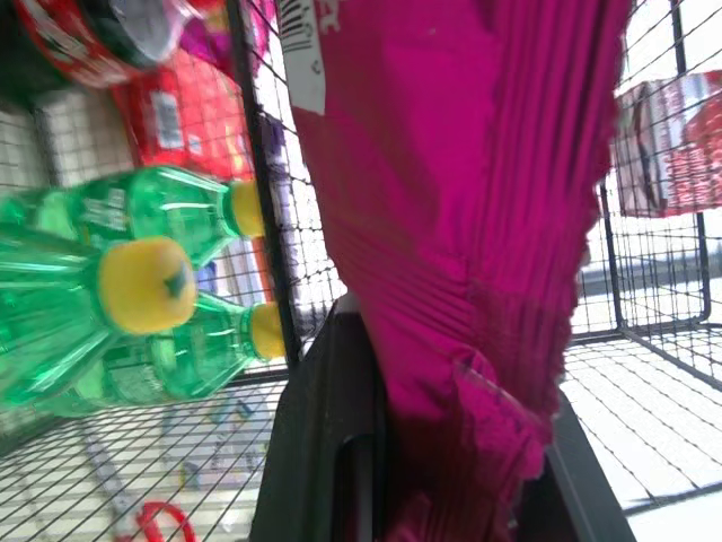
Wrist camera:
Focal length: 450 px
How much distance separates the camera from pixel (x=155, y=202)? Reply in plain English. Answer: By my estimate, pixel (x=155, y=202) is 21.9 cm from the camera.
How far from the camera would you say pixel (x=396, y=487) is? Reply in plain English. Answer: The picture puts pixel (x=396, y=487) at a depth of 6.5 cm.
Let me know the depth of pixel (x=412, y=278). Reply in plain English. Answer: In this image, the depth of pixel (x=412, y=278) is roughly 5.8 cm.
